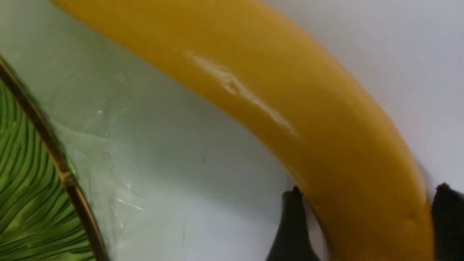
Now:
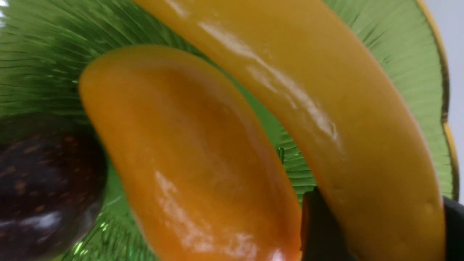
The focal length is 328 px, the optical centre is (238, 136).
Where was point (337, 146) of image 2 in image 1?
moved
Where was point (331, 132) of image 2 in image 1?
moved
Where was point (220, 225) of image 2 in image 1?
out of view
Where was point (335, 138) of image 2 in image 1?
moved
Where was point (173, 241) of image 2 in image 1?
out of view
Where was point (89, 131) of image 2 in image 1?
out of view
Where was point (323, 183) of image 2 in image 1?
on the gripper
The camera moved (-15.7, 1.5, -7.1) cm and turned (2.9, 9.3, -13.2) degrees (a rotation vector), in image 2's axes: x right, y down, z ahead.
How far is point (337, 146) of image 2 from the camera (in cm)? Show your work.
Match in image 1: it moved, so can't triangulate
Depth ≈ 7.1 cm
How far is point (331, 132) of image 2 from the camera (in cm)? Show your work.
Match in image 1: it moved, so can't triangulate
Depth ≈ 7.0 cm
